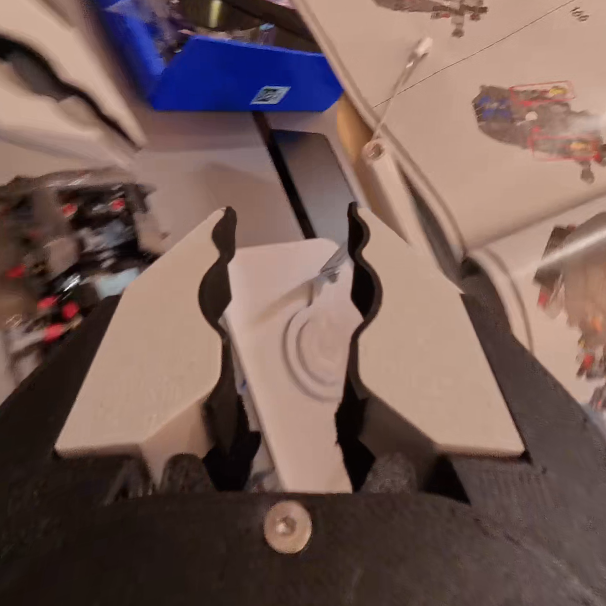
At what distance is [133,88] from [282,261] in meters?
0.23

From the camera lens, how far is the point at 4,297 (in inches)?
10.18

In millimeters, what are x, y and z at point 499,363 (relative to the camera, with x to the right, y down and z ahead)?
(37, 10, 80)

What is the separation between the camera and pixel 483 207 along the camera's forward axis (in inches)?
8.69

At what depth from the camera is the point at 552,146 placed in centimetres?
22.1

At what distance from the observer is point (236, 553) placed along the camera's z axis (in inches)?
2.03

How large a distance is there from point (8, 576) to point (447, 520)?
5.2cm

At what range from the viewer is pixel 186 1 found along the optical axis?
35.2 centimetres

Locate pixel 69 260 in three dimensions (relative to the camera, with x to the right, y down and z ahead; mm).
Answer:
(-143, -29, 241)

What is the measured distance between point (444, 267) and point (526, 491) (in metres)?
0.18

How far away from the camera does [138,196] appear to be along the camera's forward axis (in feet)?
0.91

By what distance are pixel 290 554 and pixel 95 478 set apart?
30mm

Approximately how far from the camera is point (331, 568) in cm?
5.1

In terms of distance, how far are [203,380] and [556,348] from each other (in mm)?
172

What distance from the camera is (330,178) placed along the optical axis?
49.8cm

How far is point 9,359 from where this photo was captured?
0.824 feet

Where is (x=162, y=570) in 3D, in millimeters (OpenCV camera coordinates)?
(-16, 29, 50)
